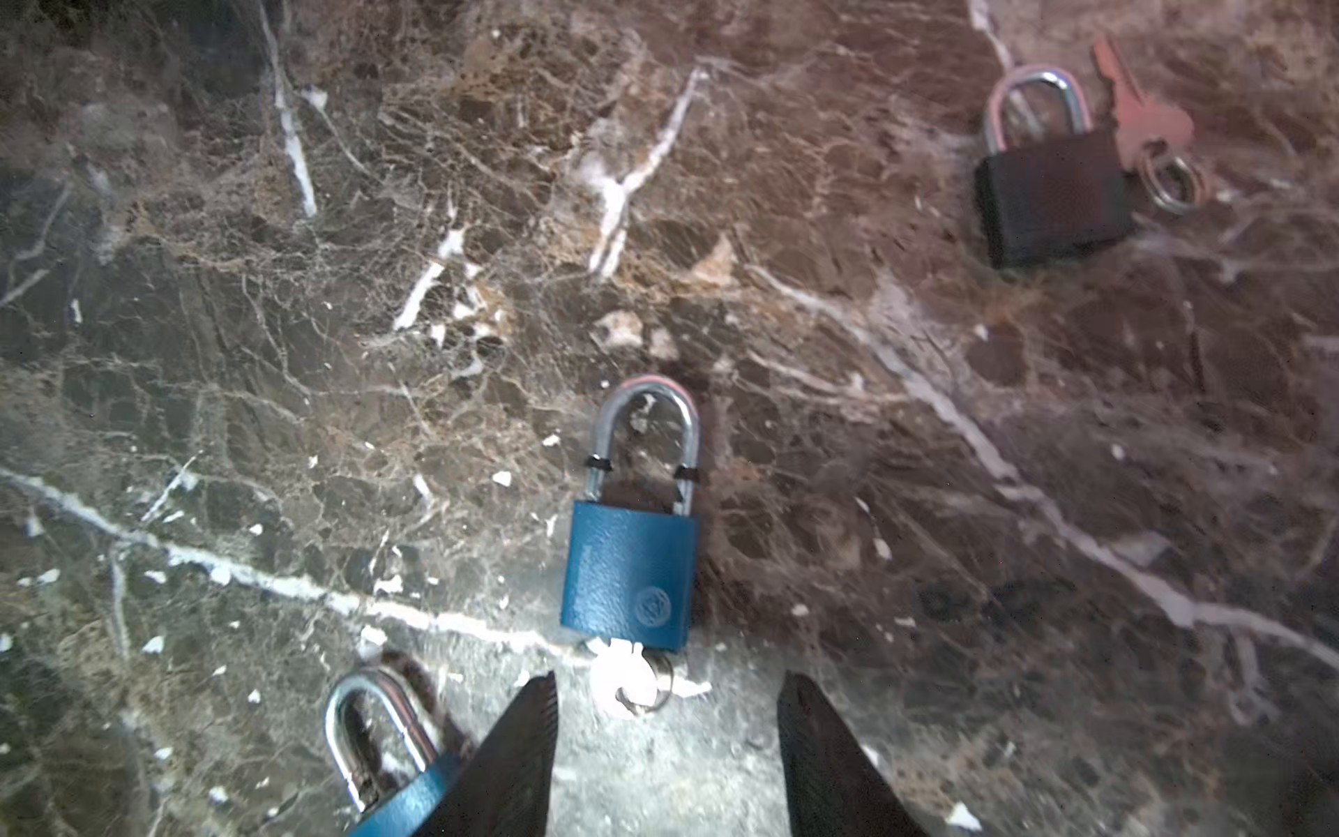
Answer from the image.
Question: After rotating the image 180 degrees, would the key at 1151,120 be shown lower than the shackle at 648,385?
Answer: Yes

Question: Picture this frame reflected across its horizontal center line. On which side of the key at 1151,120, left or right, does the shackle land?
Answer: Left

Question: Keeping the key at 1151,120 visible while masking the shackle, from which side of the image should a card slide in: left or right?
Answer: Left

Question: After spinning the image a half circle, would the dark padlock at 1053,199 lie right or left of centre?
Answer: Left

